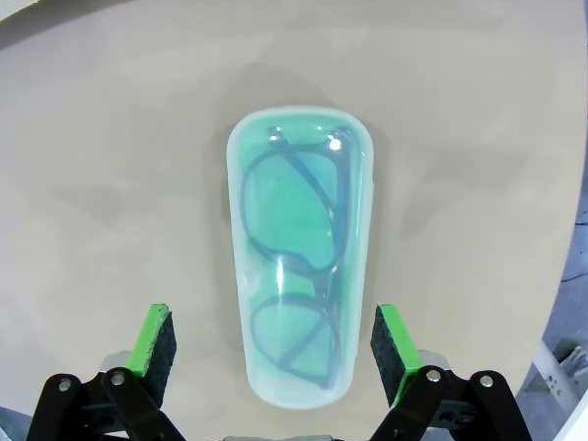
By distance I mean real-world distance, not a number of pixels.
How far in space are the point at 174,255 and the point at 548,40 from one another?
23.7 centimetres

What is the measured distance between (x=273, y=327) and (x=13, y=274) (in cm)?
19.3

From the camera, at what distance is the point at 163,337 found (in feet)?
0.390

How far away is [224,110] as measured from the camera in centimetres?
15.9

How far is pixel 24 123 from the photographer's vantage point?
0.158m

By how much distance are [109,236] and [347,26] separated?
0.167m

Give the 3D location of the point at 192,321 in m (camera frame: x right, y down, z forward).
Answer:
(-0.062, 0.062, 0.208)

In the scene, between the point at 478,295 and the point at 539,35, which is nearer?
the point at 539,35

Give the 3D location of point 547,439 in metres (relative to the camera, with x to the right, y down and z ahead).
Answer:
(1.895, 1.648, 1.810)

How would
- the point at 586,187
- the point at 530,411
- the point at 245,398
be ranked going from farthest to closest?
the point at 530,411, the point at 586,187, the point at 245,398

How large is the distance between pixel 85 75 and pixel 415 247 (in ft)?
0.647

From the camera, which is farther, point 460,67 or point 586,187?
point 586,187

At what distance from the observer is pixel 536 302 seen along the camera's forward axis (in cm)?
20.3

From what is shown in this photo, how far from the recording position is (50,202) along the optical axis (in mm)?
177

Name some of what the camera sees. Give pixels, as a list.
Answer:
- green glasses (296,265)

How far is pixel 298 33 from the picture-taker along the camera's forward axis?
144 millimetres

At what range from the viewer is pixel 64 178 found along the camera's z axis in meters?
0.171

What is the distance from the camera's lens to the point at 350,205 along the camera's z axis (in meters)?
0.170
